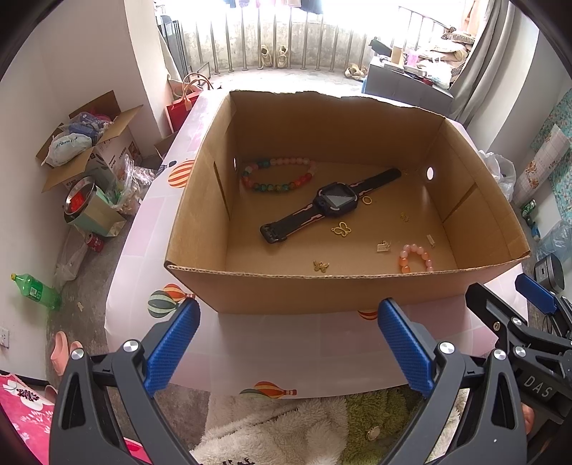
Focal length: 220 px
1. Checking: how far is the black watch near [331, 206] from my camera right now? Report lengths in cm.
The camera is 27.0 centimetres from the black watch near [331, 206].
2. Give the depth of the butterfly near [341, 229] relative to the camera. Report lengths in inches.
About 10.7 inches.
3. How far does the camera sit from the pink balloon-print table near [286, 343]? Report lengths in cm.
Close to 20.4 centimetres.
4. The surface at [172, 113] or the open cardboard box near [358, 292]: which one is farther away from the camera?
the surface at [172, 113]
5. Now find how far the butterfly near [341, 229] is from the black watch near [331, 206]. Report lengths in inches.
The distance is about 1.3 inches.
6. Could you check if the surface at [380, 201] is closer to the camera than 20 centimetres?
no
